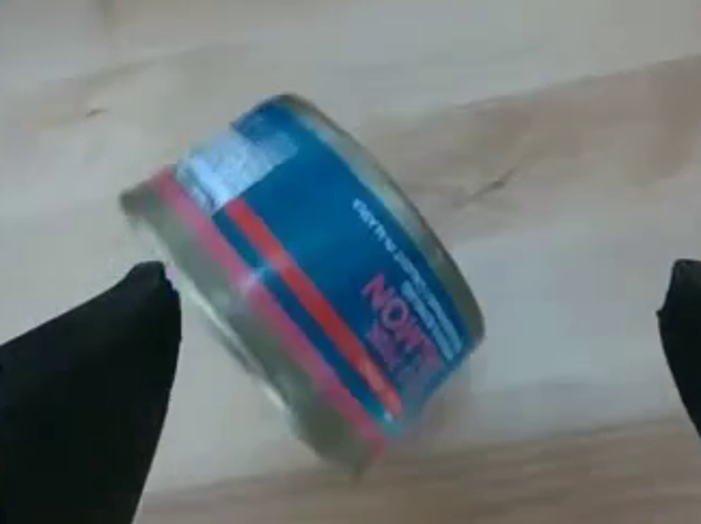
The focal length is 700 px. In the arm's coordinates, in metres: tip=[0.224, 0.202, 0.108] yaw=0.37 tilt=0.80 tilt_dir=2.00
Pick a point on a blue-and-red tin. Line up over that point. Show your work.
Blue-and-red tin: at (309, 292)
Going straight down, the gripper lands at: (418, 336)
Offset right in the image ≈ -0.019 m
Offset up in the image ≈ 0.006 m
Image right, in the arm's axes = (cos(yaw), sin(yaw)) = (cos(0.37), sin(0.37)) = (0.932, 0.362)
Image up, in the arm's axes = (-sin(yaw), cos(yaw)) = (-0.362, 0.932)
Move = offset right × image right + offset up × image up = -0.019 × (0.932, 0.362) + 0.006 × (-0.362, 0.932) = (-0.020, -0.001) m
Target = tip + move = (0.224, 0.202) + (-0.020, -0.001) = (0.204, 0.201) m
Length of the move = √((-0.020)² + (-0.001)²) = 0.02002 m
Already lined up (within 0.02 m)? 0.02002 ≥ 0.02, so no
